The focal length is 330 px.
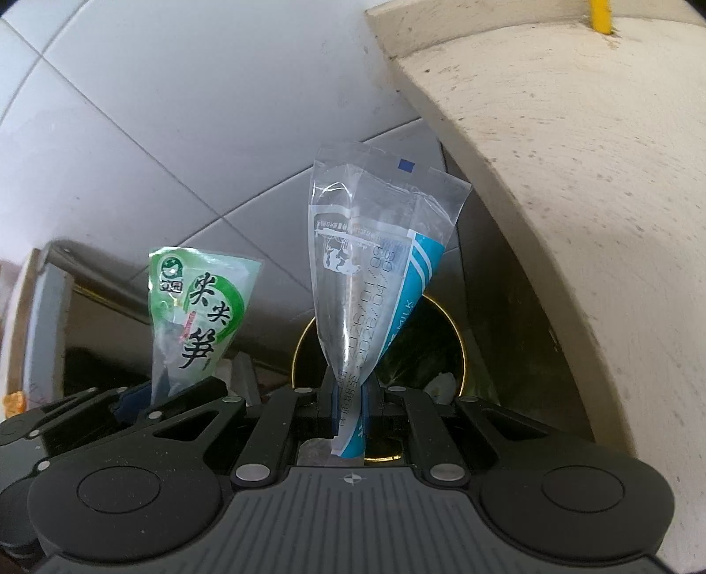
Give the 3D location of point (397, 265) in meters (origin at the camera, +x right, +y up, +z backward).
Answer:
(0.017, 0.012, -0.123)

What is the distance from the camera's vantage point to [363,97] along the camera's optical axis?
0.764 feet

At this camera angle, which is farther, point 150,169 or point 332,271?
point 150,169

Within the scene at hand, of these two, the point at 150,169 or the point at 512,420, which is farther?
the point at 150,169

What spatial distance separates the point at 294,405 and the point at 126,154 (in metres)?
0.260

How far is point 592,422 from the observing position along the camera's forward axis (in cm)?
9.8

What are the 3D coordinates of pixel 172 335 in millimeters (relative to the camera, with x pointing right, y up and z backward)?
(-95, -20, -155)

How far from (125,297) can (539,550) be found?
42.3 centimetres

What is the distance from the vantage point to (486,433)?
0.066 m

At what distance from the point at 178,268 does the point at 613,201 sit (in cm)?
21.5

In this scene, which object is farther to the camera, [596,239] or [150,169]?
[150,169]

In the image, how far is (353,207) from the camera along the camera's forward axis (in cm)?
12.4

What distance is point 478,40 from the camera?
17.1cm

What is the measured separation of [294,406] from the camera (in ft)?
0.276

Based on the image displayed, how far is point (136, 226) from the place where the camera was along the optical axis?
278mm

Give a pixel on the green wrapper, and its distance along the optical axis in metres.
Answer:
[198,318], 0.153 metres

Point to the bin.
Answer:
[459,353]

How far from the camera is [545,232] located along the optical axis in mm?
111

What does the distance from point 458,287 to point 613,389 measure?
1.626 ft
